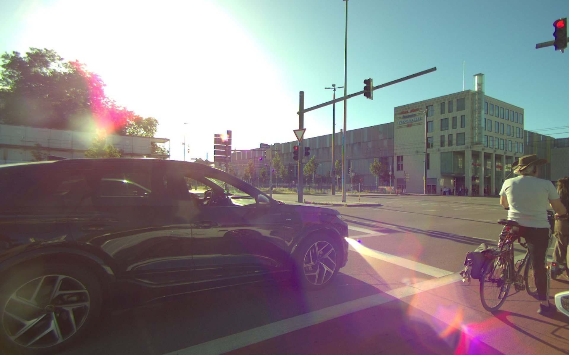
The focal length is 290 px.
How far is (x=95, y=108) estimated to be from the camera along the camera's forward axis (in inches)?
2014

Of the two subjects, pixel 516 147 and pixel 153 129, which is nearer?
pixel 153 129

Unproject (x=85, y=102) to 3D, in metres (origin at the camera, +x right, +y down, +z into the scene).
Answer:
(-32.41, -11.96, 46.99)

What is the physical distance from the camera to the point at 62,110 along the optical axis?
45.4m

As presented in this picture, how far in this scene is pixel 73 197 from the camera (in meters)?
2.70

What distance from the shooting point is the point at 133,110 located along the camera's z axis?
65943 mm

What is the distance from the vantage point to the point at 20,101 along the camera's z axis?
4623 cm

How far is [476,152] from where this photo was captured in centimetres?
6857

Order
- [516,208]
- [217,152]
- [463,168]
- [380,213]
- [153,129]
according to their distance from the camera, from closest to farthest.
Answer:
[516,208]
[380,213]
[217,152]
[463,168]
[153,129]

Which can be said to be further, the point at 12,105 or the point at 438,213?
the point at 12,105

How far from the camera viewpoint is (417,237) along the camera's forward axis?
7686 mm

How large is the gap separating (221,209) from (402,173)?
68.9 meters

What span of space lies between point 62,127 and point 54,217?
47.9 m

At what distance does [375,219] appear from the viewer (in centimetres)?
1087

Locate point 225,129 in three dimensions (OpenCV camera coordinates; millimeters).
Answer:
(-6906, -5537, 33190)

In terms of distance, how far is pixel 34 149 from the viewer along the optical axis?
38.5 m

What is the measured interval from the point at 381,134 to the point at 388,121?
3.68 metres

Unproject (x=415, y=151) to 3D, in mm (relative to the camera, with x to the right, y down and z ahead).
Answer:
(30549, -6467, 68989)

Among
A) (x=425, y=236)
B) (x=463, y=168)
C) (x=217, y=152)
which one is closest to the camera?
(x=425, y=236)

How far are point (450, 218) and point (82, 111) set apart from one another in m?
56.9

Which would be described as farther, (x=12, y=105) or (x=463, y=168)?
(x=463, y=168)

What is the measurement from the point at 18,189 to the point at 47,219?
37 centimetres

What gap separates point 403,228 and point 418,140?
2617 inches
